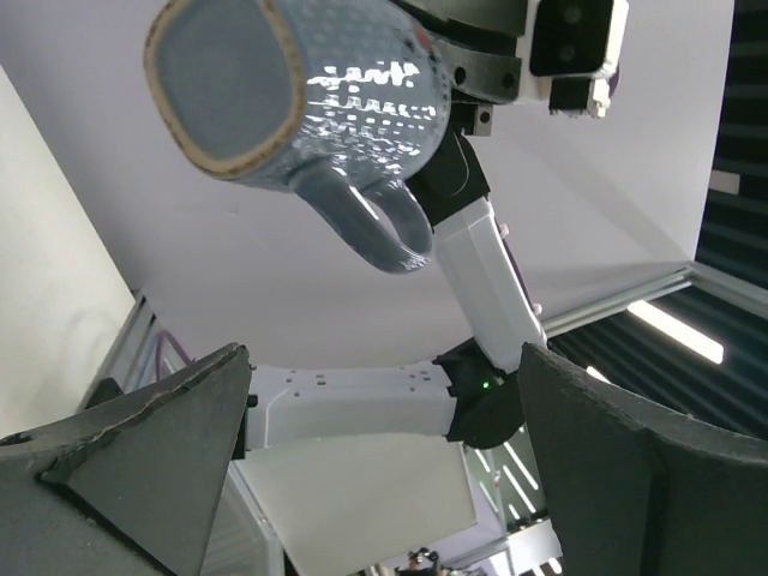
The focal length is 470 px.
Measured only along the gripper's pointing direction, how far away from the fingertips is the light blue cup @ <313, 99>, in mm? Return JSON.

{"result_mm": 18}

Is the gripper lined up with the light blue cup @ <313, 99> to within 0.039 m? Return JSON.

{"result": false}

